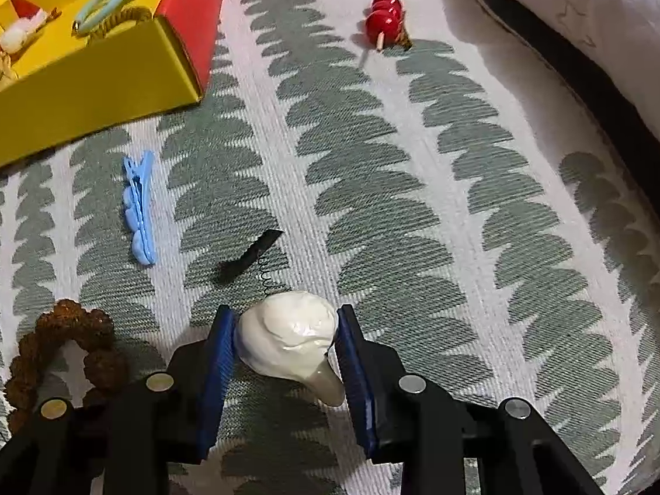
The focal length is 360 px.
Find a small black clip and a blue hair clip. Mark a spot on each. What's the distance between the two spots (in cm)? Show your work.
Small black clip: at (246, 257), depth ≈ 15.2 cm
Blue hair clip: at (138, 207), depth ≈ 16.0 cm
Offset in the image plane ≈ 5.7 cm
Depth offset = 16.0 - 15.2 = 0.8 cm
Total distance = √(offset in the image plane² + depth offset²) = √(5.7² + 0.8²) = 5.8 cm
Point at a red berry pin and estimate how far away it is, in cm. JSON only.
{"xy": [386, 17], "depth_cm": 16.8}
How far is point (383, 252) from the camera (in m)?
0.14
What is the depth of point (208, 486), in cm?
12.0
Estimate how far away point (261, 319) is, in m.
0.11
